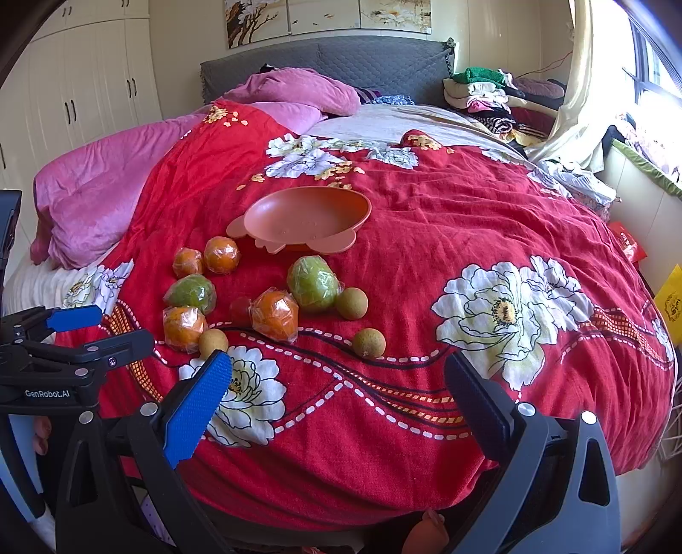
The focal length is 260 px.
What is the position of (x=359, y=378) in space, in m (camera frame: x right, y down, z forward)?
(0.015, 0.068, 0.173)

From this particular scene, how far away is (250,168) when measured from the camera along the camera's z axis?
1.605ft

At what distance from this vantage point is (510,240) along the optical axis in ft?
0.847

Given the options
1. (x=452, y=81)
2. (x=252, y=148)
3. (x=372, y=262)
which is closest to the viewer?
(x=372, y=262)

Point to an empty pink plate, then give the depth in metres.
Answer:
(307, 217), 0.326 metres

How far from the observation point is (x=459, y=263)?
0.745 ft

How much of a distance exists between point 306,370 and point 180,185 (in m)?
0.444

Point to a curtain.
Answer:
(584, 81)

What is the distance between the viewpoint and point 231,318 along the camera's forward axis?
22.1cm

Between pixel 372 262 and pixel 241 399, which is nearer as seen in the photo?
pixel 241 399

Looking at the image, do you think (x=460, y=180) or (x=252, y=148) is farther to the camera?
(x=252, y=148)

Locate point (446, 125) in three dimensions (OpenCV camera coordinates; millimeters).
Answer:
(444, -635, 864)

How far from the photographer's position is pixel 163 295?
0.240 metres

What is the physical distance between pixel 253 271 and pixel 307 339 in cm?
10.3

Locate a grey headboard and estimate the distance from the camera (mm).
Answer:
(333, 60), 1494 mm

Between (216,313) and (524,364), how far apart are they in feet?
0.889

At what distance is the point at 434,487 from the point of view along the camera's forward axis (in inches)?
4.73

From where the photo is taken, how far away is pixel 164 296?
22.1cm

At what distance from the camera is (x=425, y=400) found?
0.518ft

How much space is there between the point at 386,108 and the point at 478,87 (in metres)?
0.678
